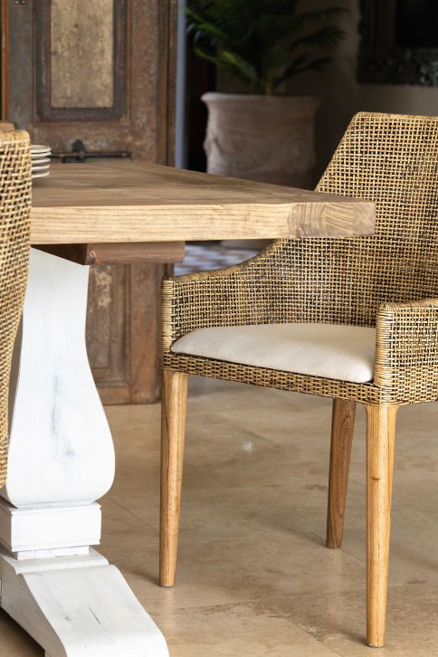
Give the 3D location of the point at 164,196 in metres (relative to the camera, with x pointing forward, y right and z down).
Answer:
(2.11, -0.08, -0.19)

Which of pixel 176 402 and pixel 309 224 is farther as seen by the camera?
pixel 176 402

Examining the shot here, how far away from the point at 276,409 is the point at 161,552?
1573 millimetres

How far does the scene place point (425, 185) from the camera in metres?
2.85

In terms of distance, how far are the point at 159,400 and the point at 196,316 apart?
1.65 meters

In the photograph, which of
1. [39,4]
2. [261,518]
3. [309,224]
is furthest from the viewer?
[39,4]

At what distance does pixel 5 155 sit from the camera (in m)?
1.68

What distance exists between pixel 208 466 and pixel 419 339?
49.6 inches

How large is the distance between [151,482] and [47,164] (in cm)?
123

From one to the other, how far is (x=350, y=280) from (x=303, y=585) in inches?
24.1

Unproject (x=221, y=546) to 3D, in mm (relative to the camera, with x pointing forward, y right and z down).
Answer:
(2981, 4, 443)

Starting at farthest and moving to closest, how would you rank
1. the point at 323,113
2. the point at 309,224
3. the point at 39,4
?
the point at 323,113 > the point at 39,4 > the point at 309,224

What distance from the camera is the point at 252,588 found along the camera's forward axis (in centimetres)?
273

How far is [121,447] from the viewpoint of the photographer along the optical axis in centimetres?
379

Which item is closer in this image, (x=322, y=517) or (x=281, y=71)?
(x=322, y=517)

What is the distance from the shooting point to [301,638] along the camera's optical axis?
2.48 metres

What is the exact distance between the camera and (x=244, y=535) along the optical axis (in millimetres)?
3053

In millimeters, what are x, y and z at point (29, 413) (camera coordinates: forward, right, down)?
(2463, -321, 143)

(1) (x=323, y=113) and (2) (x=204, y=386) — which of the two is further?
(1) (x=323, y=113)

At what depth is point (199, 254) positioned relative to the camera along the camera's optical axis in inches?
297

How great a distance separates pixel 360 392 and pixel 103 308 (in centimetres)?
190

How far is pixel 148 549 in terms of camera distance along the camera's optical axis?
296 centimetres

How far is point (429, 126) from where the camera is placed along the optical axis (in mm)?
2863
